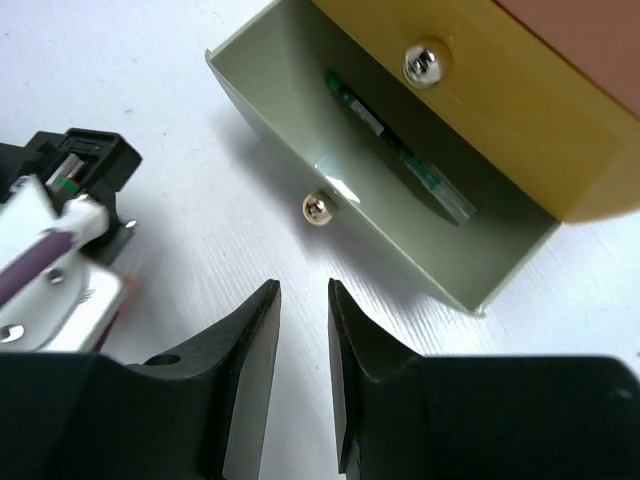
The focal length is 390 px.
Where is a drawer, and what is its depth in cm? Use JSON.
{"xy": [272, 67], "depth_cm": 26.1}
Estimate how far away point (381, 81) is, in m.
0.276
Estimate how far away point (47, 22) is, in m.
0.352
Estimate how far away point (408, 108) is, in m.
0.273
